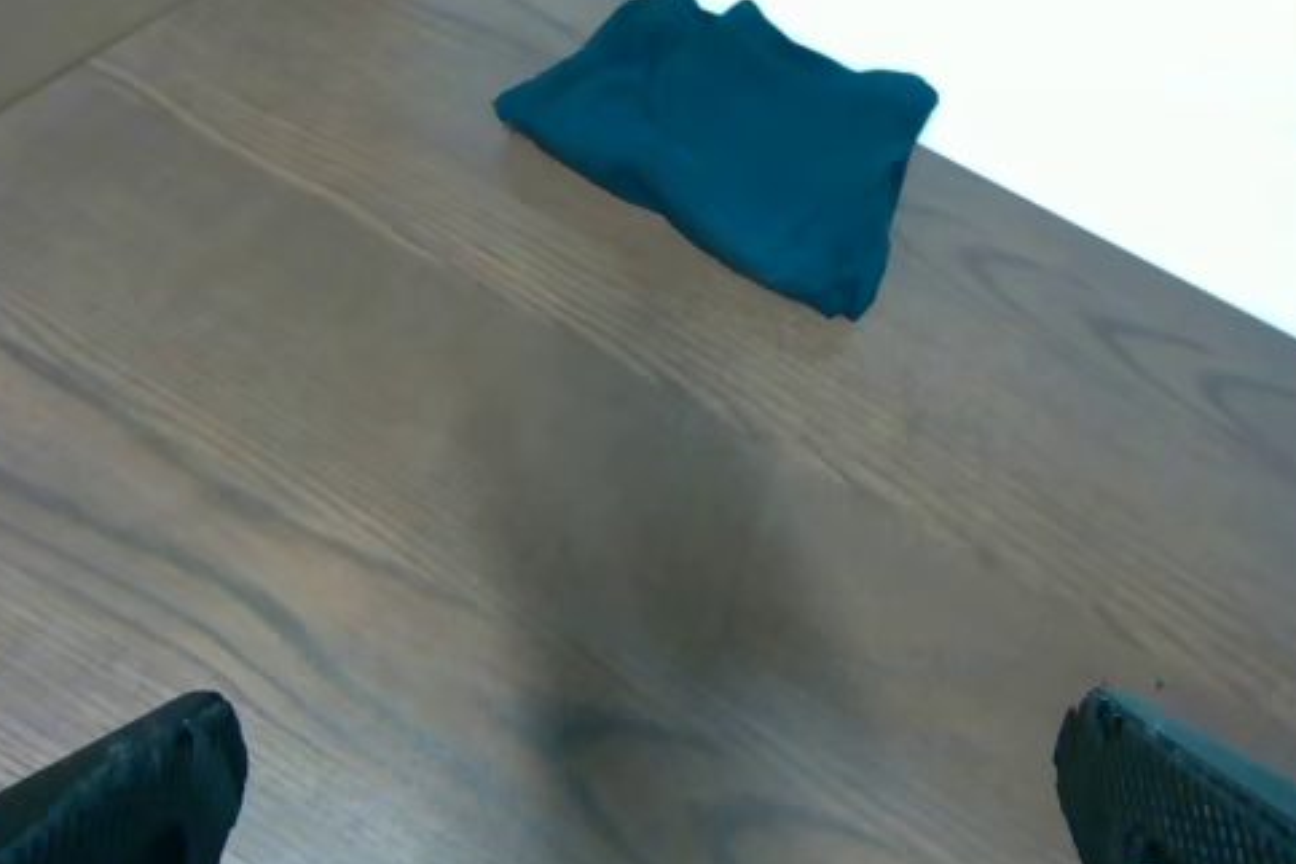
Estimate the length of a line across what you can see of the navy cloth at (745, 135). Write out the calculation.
Real size: about 25.6 cm
Endpoints: (575, 55), (895, 207)
Apparent size = sqrt((895 - 575)^2 + (207 - 55)^2) = 354 px
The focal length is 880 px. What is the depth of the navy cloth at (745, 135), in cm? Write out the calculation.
Depth = focal length * real size / apparent size = 880 * 25.6 / 354 = 63.6 cm
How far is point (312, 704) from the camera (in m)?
0.42
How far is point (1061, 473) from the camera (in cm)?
58.4
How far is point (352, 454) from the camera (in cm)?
48.6
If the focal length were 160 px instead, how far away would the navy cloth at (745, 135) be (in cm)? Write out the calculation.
Depth = focal length * real size / apparent size = 160 * 25.6 / 354 = 11.6 cm
